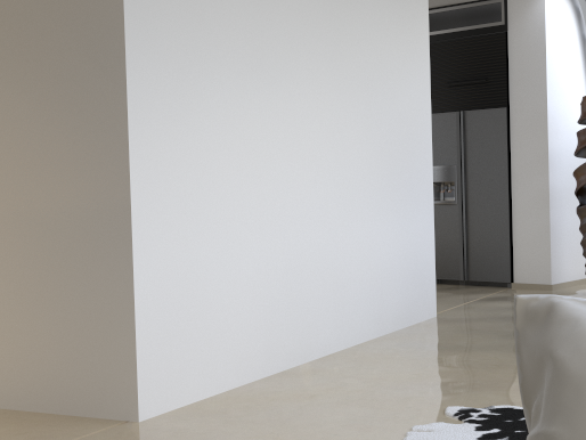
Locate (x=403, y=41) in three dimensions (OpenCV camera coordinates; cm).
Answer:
(83, -134, 756)

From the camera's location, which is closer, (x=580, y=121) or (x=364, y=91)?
(x=364, y=91)

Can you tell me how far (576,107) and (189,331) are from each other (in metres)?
6.18

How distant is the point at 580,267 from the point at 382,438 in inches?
250

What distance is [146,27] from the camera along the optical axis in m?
4.86

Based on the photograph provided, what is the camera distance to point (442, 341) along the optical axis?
683cm

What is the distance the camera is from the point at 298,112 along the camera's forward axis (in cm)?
615

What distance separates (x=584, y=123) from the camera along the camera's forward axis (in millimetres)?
9252

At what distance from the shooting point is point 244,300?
18.4ft

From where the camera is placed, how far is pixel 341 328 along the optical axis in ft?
21.7

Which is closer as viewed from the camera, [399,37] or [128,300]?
[128,300]

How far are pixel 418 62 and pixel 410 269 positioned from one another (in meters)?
1.62

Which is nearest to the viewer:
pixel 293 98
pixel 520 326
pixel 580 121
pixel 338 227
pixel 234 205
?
pixel 520 326

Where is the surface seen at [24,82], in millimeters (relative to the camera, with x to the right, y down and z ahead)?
(-1315, -675, 5038)

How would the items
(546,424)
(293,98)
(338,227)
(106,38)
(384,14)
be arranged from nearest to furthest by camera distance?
(546,424), (106,38), (293,98), (338,227), (384,14)

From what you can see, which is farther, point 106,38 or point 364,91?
point 364,91

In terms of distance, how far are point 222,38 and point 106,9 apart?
0.83m

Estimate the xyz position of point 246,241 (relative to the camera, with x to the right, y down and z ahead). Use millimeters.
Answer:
(-254, 117, 5622)

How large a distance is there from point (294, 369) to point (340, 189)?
130 cm

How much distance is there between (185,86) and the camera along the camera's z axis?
202 inches

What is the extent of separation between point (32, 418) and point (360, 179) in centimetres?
288

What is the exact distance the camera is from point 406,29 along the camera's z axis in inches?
300

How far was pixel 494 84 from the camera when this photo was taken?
10.0 m
